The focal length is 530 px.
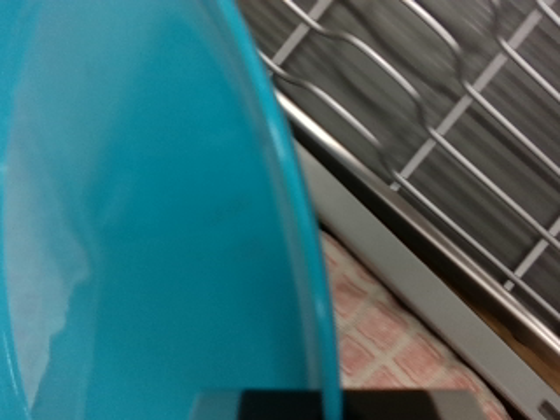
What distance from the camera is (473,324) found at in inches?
9.05

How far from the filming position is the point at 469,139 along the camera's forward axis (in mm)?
313

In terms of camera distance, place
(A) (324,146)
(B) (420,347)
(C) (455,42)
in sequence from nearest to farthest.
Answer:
(A) (324,146) → (B) (420,347) → (C) (455,42)

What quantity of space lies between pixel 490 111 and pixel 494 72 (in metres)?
0.02

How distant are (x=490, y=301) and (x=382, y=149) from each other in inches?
4.46

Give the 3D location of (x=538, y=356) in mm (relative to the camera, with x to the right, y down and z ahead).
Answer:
(110, 65, 239)

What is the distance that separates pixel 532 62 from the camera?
0.31 meters

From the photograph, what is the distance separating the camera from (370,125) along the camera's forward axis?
1.024 feet

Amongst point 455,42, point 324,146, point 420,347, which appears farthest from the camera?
point 455,42

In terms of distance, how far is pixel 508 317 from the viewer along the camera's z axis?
23.3 cm

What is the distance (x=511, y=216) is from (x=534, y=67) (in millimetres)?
87

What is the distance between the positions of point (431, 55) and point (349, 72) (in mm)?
49

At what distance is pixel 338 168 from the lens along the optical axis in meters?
0.23

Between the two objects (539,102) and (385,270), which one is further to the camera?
(539,102)

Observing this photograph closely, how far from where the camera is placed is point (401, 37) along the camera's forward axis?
311 millimetres

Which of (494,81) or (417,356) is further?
(494,81)

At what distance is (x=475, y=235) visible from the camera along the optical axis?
0.32 metres

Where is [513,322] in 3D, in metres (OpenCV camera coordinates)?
(0.097, 0.049, 0.234)

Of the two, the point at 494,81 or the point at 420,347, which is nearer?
the point at 420,347

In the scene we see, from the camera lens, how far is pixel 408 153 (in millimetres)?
312

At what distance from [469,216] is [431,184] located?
2.9 centimetres

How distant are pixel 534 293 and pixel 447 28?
0.16m

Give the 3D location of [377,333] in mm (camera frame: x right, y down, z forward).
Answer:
(41, 57, 247)
